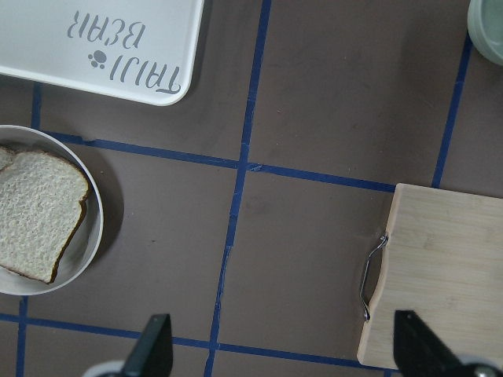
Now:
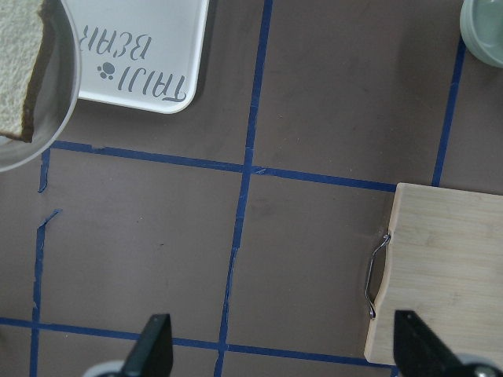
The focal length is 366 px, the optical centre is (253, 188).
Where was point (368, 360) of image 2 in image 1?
[361, 363]
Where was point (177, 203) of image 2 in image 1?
[169, 199]
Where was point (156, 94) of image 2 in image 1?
[149, 85]
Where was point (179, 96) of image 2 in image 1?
[173, 88]
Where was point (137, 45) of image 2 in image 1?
[131, 33]
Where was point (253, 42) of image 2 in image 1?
[251, 34]
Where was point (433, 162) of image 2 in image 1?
[434, 163]
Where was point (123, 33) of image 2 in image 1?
[116, 20]
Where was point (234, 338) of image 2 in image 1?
[225, 338]
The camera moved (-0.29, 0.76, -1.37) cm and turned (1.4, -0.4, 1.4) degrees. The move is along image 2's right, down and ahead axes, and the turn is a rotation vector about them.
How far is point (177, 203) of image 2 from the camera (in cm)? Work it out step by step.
In image 1: (169, 199)
Lens distortion: small
Without the rotation = (169, 199) rotated by (-1.4, 0.4, -1.4) degrees = (172, 210)
Shift in y = 210 - 203 = 7 px, too small to triangulate
Depth: about 45.4 cm
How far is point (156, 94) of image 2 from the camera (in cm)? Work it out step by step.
In image 1: (149, 85)
Lens distortion: small
Without the rotation = (149, 85) rotated by (-1.4, 0.4, -1.4) degrees = (150, 97)
Shift in x = 150 - 156 = -6 px, too small to triangulate
Depth: about 43.3 cm
